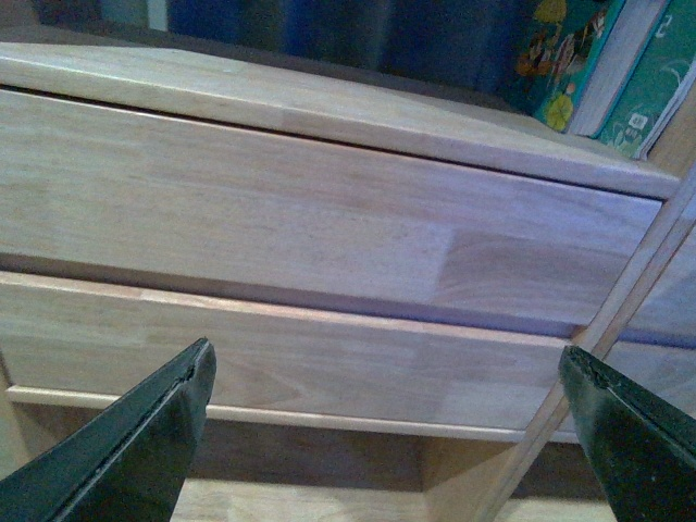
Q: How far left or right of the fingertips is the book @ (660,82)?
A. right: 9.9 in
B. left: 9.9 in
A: A
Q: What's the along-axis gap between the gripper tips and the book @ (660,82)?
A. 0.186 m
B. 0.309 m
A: B
